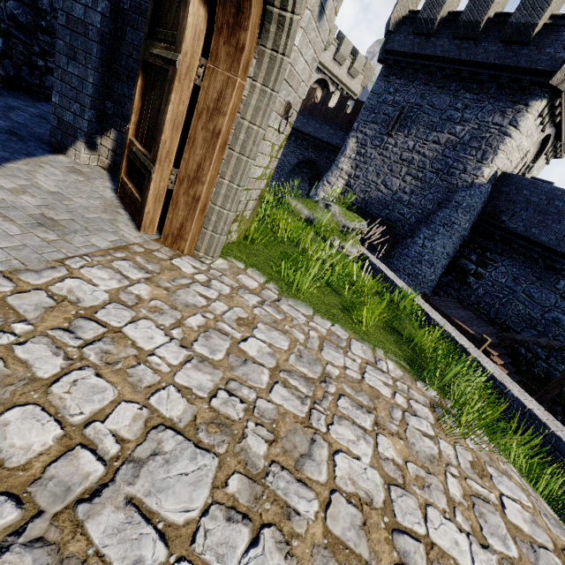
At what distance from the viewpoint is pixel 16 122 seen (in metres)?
5.49

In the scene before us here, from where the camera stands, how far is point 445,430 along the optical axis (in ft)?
9.95

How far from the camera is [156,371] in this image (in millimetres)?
2160

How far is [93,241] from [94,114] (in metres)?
3.08

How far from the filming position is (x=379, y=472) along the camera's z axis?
88.4 inches

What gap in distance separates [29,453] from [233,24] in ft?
12.4

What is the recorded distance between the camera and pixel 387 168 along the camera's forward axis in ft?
61.1

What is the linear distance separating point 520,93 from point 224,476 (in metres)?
19.9

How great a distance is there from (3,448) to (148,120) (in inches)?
150

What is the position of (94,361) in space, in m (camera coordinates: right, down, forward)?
(-1.34, 0.56, 2.01)

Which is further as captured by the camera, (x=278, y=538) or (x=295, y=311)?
(x=295, y=311)

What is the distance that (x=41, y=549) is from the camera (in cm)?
120

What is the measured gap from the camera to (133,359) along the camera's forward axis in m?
2.16

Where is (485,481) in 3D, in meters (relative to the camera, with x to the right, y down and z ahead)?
(1.94, 1.90, 2.69)

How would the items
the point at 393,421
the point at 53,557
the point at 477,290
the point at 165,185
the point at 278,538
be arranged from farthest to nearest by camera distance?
1. the point at 477,290
2. the point at 165,185
3. the point at 393,421
4. the point at 278,538
5. the point at 53,557

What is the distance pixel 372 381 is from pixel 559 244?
16211 mm

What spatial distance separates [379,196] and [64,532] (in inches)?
806

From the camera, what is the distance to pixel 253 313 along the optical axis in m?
3.39

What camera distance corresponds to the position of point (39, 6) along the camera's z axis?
23.6 ft

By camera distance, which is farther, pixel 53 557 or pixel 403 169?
pixel 403 169

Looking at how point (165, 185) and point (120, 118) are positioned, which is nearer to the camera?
point (165, 185)

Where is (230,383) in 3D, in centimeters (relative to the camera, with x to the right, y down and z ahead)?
(-43, 85, 237)

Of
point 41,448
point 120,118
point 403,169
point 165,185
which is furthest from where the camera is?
point 403,169
